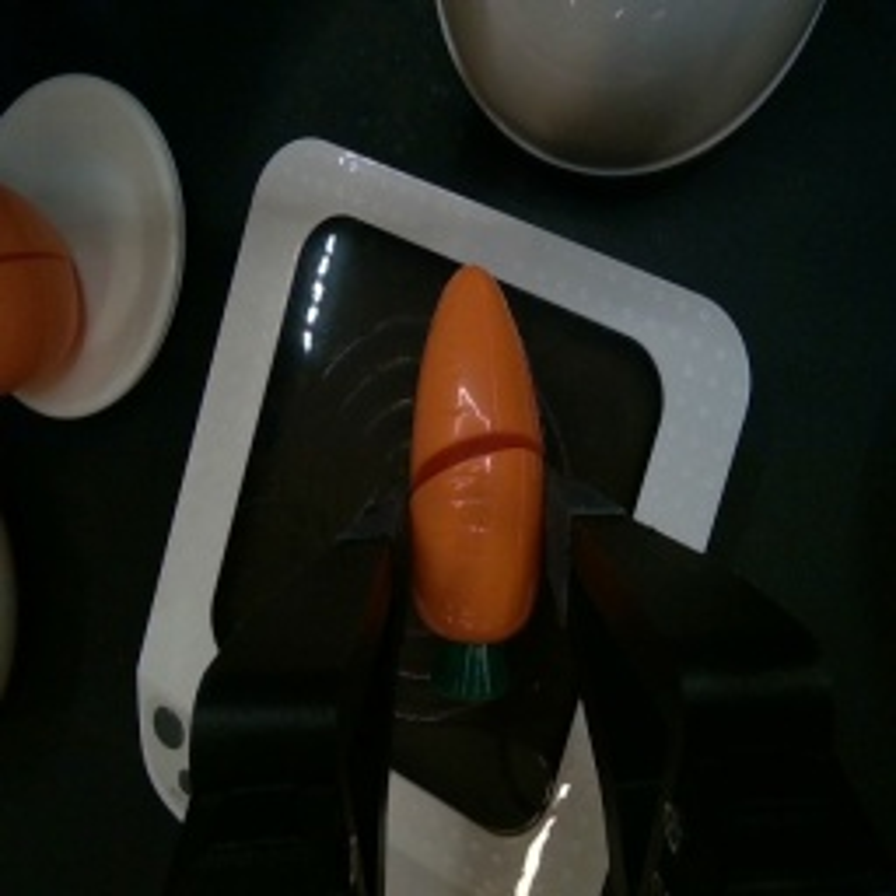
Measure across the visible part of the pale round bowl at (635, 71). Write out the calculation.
True span ≈ 9.1 cm
Opposite edges: (467, 87), (775, 87)
Span in the image = 775 - 467 = 308 px
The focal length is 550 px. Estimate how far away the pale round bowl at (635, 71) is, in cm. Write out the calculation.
Distance from the camera = focal length * true span / span in the image = 550 * 9.1 / 308 = 16.2 cm
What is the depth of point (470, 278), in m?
0.148
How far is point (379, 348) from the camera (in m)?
0.173
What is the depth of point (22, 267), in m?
0.188
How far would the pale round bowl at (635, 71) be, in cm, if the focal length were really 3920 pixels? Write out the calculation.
Distance from the camera = focal length * true span / span in the image = 3920 * 9.1 / 308 = 115.8 cm
